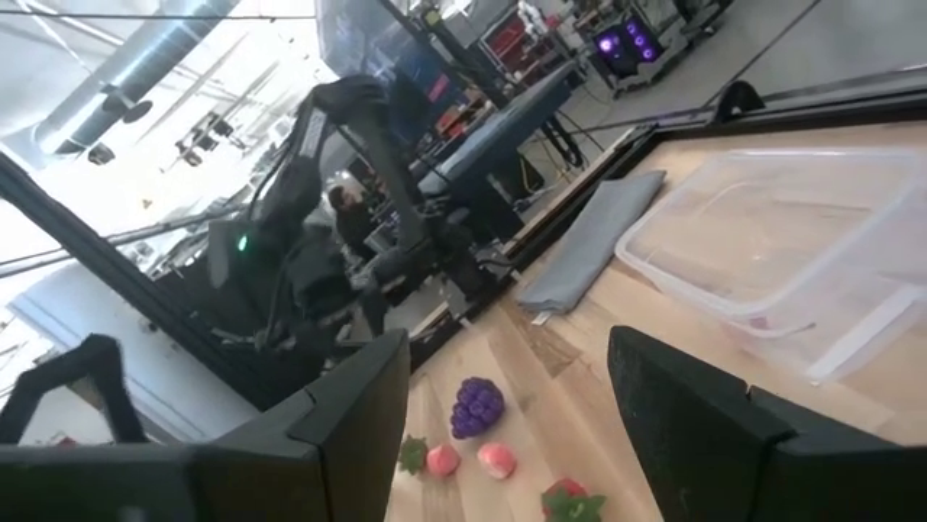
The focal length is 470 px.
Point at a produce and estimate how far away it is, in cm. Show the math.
Pixel: (481, 400)
Endpoints: (477, 377), (477, 435)
Size in the image = 435 - 377 = 58 px
Actual size ≈ 5.7 cm
Depth = focal length × actual size / size in the image = 470 × 5.7 / 58 = 46.2 cm
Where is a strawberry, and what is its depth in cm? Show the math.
Pixel: (568, 502)
Endpoints: (542, 500), (604, 500)
Size in the image = 604 - 542 = 62 px
Actual size ≈ 4.0 cm
Depth = focal length × actual size / size in the image = 470 × 4.0 / 62 = 30.3 cm
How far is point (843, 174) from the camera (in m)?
0.28
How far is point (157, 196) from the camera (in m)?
3.90
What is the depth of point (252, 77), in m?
4.17
